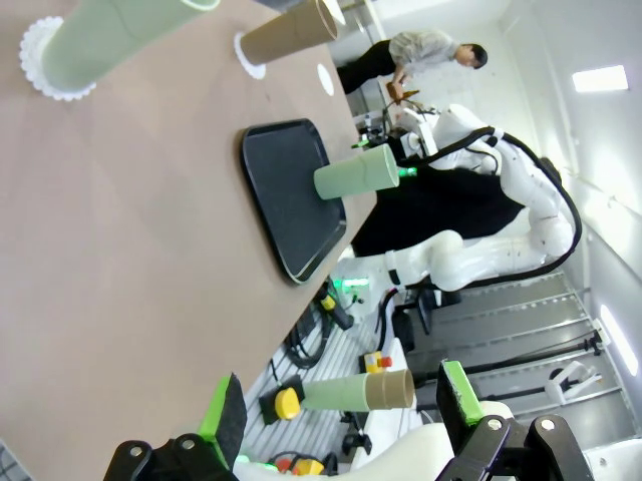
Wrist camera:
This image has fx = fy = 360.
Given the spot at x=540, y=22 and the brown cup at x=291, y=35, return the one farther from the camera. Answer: The spot at x=540, y=22
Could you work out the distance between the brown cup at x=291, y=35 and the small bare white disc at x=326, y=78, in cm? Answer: 47.9 cm
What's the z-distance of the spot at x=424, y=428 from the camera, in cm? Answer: 40.9 cm
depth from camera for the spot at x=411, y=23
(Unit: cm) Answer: 355.6 cm
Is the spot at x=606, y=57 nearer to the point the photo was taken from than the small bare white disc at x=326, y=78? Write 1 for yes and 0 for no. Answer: 0
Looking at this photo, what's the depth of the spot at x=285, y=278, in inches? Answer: 22.3 in
